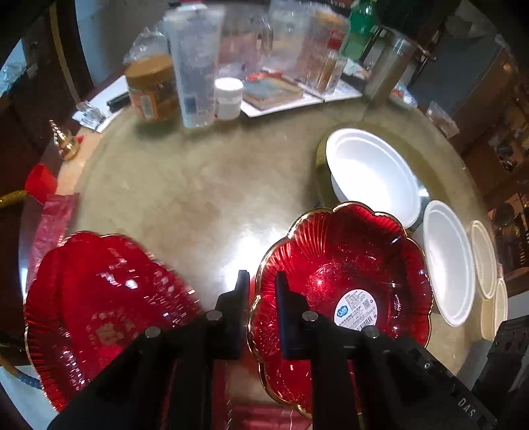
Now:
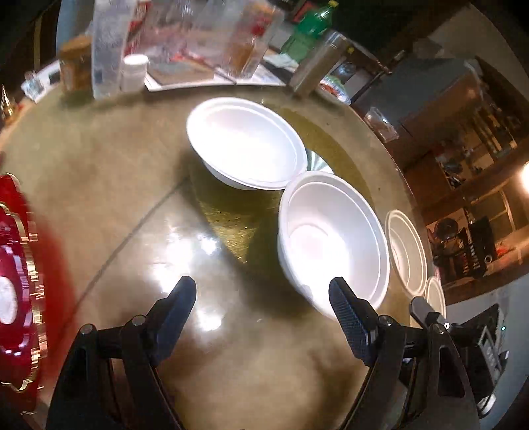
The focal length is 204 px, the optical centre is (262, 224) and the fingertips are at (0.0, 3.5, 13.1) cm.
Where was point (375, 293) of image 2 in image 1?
[464, 306]
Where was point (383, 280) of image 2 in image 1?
[470, 295]
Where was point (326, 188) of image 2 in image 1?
[434, 214]
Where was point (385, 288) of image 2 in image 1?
[471, 301]
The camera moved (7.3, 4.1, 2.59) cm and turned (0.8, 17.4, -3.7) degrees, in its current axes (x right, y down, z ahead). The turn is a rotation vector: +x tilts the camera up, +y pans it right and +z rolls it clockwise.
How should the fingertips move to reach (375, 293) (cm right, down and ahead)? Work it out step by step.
Match in image 1: (464, 306)
Lens distortion: too large to triangulate
Estimated depth: about 17.3 cm
Right of the camera: about 11.3 cm
Down from the camera: about 6.9 cm
From the fingertips = (right, down, depth) - fingertips = (11.3, 6.9, 17.3) - (0.0, 3.5, 13.1) = (11.3, 3.4, 4.2) cm
Between the fingers? no
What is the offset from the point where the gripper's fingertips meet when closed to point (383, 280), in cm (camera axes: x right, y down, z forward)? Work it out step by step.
Match in image 1: (470, 295)
Lens distortion: too large to triangulate
Estimated depth: about 17.9 cm
Right of the camera: about 12.6 cm
Down from the camera: about 5.9 cm
From the fingertips = (right, down, depth) - fingertips = (12.6, 5.9, 17.9) - (0.0, 3.5, 13.1) = (12.6, 2.4, 4.8) cm
Between the fingers? no
